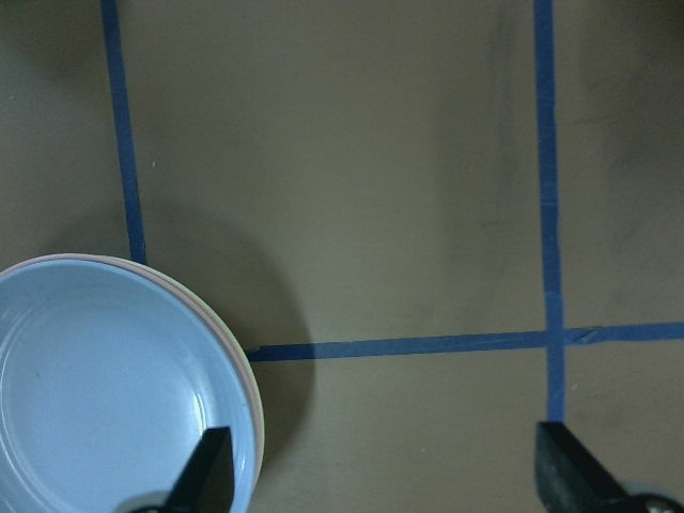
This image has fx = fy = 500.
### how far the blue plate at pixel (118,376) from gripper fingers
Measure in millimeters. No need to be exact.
212

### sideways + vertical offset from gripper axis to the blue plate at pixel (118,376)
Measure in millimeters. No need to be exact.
152 to the left / 33 down

